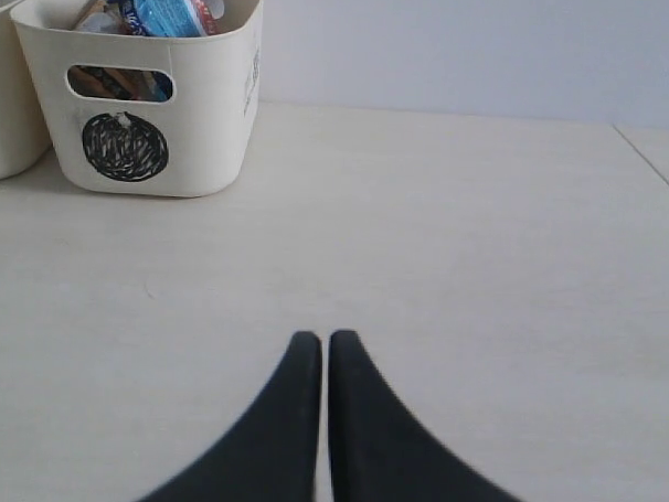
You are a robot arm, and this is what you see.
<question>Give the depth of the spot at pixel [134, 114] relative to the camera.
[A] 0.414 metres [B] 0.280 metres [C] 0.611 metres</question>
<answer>[A]</answer>
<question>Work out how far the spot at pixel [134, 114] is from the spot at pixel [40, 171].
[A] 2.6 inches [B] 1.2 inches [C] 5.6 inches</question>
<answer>[C]</answer>
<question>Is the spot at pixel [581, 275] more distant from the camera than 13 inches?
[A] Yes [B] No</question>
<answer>[A]</answer>
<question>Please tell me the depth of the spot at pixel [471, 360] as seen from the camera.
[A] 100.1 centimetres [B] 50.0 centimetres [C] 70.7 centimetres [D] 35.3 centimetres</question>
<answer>[D]</answer>
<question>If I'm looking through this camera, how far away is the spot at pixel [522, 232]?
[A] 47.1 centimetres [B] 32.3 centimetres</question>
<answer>[A]</answer>
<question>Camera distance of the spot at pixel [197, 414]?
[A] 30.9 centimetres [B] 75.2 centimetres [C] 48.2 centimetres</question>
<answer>[A]</answer>
